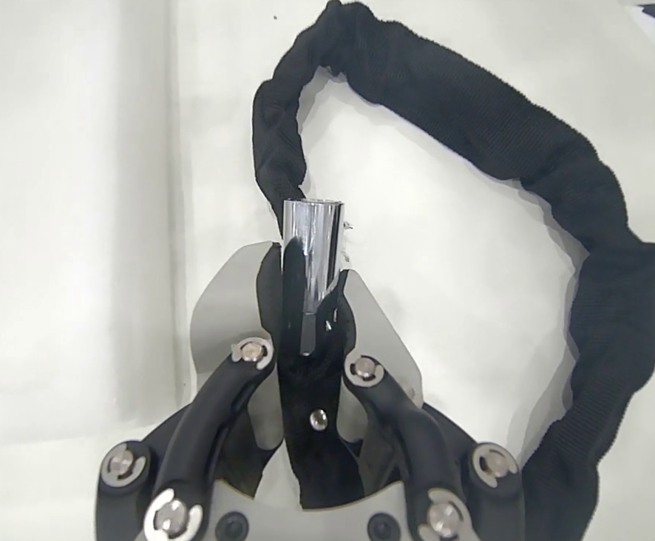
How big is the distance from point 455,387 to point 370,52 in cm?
14.6

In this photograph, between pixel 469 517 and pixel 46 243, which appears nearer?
pixel 469 517

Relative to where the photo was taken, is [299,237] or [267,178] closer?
[299,237]

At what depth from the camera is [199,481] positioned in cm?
6.2

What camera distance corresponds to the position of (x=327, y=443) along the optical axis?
101mm

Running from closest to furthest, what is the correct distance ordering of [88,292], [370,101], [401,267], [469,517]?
[469,517] < [88,292] < [401,267] < [370,101]

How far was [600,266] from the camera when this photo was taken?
0.135 m

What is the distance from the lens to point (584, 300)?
137 millimetres

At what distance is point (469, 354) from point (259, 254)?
0.093 meters

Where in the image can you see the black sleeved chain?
[525,156]

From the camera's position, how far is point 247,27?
0.196 meters

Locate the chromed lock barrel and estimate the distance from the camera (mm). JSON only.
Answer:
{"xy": [313, 246], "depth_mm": 117}

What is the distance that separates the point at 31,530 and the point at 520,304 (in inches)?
8.47

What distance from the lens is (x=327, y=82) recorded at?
0.183m

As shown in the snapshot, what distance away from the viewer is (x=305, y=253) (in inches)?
4.61

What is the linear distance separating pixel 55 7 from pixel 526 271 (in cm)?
24.3

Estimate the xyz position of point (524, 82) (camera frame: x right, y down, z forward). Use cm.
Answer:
(10.1, -9.6, 18.3)

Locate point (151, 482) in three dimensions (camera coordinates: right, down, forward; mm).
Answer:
(-34, 41, 64)

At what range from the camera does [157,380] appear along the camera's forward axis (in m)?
0.122
